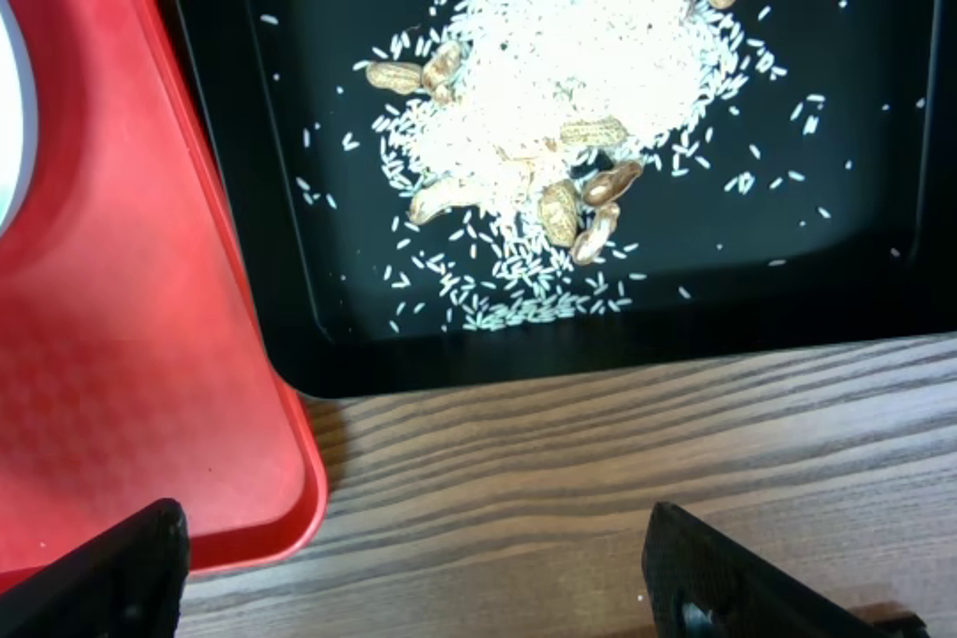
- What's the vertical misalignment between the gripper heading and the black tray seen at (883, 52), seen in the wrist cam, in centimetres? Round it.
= up by 7
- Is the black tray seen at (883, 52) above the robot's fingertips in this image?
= yes
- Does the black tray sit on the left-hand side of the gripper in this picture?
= no
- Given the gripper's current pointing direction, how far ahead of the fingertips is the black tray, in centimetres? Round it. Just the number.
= 16
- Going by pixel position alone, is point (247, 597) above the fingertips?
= no
